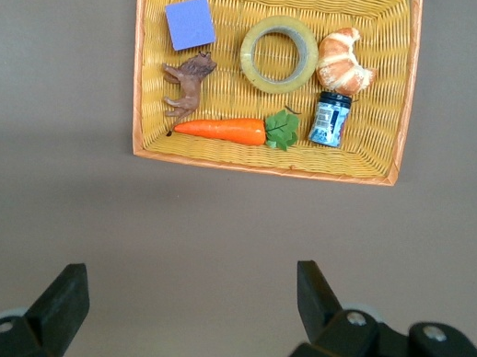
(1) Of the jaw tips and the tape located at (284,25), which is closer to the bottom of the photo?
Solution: the jaw tips
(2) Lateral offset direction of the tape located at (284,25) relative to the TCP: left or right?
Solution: right
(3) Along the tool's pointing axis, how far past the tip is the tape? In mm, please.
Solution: 366
